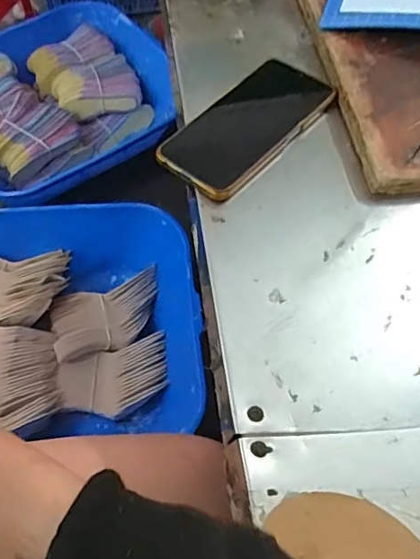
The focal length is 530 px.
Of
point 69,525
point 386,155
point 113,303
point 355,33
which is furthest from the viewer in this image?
point 113,303

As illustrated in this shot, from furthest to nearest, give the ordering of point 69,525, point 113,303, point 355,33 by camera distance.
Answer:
point 113,303, point 355,33, point 69,525

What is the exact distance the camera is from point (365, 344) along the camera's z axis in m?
0.39

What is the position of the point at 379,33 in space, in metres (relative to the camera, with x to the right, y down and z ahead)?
(0.146, -0.221, 0.529)

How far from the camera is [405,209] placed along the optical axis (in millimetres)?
455

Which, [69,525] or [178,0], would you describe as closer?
[69,525]

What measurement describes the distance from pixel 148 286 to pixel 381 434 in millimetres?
822

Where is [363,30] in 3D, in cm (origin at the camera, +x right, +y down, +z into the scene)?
(13.1, -22.4, 52.5)

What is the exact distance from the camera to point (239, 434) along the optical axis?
346 millimetres

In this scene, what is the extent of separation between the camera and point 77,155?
4.235 ft

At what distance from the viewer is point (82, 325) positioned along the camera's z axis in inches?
41.35

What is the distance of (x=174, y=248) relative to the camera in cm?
114.1

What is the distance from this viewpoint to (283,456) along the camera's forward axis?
1.122 feet

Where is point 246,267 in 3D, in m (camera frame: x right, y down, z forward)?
(0.024, -0.008, 0.410)

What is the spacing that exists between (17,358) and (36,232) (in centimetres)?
29.0

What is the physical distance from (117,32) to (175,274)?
708mm

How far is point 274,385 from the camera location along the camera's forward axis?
1.206 feet

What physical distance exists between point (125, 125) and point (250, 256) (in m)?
1.07

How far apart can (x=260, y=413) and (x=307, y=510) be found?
2.46 inches

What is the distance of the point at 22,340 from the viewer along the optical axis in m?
0.97

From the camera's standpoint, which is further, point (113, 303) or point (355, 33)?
point (113, 303)

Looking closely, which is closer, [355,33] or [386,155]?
[386,155]

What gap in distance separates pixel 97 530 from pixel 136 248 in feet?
3.10
